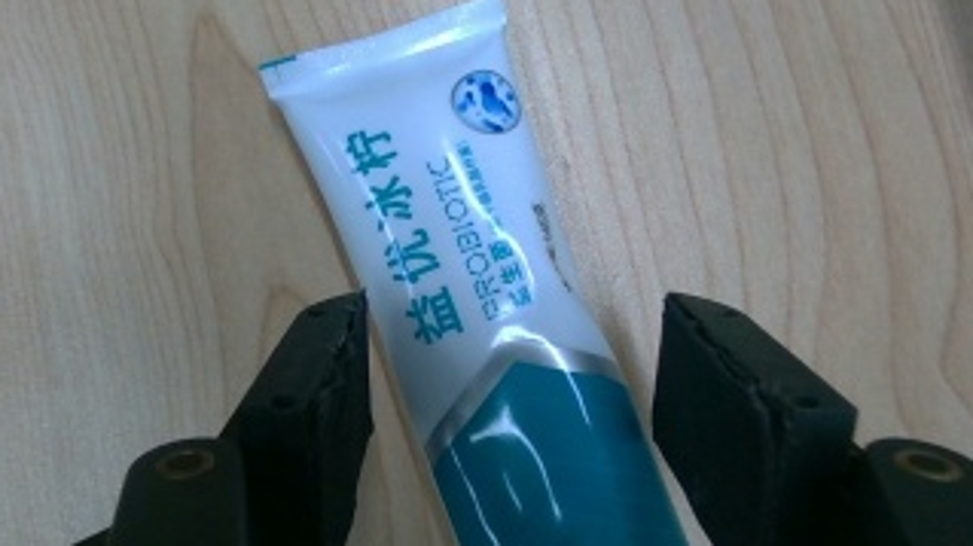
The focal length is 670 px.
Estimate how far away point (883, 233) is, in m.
0.128
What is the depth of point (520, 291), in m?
0.108
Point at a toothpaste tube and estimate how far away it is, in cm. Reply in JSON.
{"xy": [401, 105], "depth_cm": 11.5}
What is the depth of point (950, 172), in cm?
12.9
